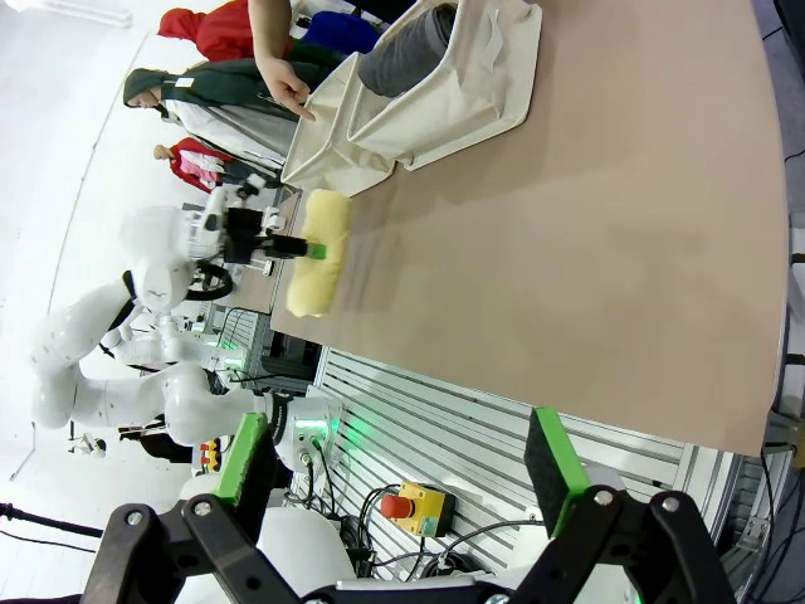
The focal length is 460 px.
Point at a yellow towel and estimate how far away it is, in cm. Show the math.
Pixel: (315, 282)
Edge pixels: (306, 315), (334, 191)
Apparent span = sqrt((334 - 306)**2 + (315 - 191)**2) = 127 px
Physical span ~ 21.9 cm
Depth = focal length * physical span / apparent span = 460 * 21.9 / 127 = 79.3 cm
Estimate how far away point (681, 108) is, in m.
0.331
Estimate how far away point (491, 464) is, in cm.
62.6
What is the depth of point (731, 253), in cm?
27.8
